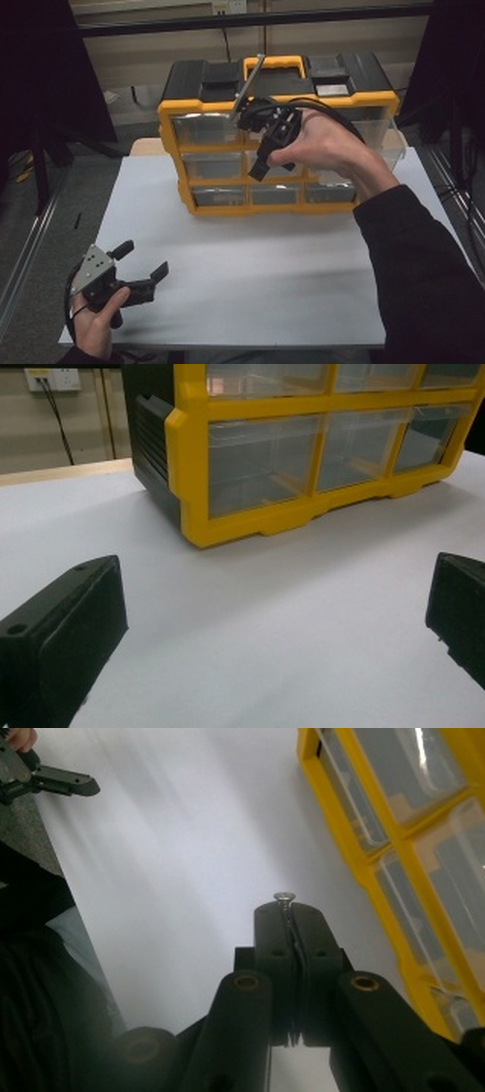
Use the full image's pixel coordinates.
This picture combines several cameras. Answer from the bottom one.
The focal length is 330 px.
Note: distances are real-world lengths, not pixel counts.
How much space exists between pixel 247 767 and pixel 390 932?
22.6 cm

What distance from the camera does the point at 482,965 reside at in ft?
0.643

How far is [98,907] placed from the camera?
0.361 metres

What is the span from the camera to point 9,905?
1.579 ft

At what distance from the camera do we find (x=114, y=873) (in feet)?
1.185

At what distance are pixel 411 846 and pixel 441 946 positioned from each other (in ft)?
0.239

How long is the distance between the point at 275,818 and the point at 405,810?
0.548ft

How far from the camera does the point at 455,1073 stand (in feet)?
0.151

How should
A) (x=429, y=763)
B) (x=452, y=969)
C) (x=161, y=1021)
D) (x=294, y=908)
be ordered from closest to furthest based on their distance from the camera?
(x=294, y=908), (x=429, y=763), (x=452, y=969), (x=161, y=1021)

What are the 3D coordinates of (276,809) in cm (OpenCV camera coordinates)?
(3.7, -10.8, 35.0)

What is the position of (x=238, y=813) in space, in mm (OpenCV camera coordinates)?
(-4, -103, 354)

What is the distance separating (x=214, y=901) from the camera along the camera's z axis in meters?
0.352

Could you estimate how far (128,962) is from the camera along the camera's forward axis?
356 millimetres

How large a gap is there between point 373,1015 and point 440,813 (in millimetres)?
149

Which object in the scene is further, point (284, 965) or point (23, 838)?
point (23, 838)

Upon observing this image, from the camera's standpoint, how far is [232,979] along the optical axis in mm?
70

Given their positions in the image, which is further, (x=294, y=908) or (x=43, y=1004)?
(x=43, y=1004)
